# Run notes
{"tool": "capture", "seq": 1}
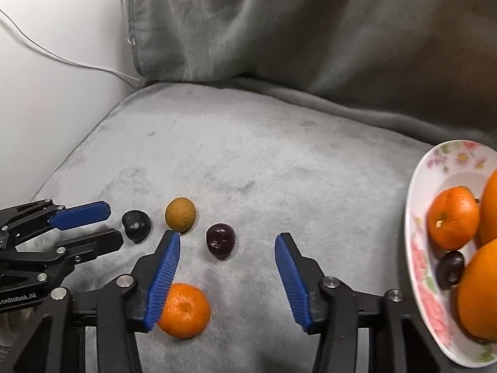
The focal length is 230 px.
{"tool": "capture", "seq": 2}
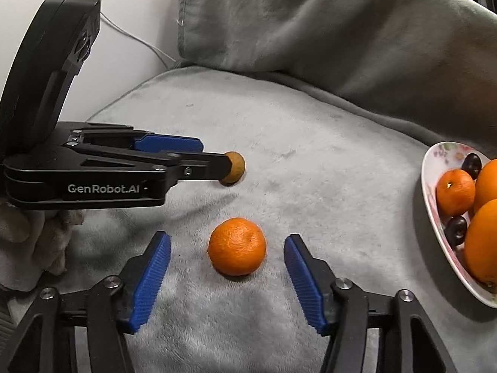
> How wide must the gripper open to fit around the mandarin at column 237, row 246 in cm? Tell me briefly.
It's about 3.7 cm across.
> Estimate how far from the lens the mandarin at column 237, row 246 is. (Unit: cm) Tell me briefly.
The depth is 13.1 cm.
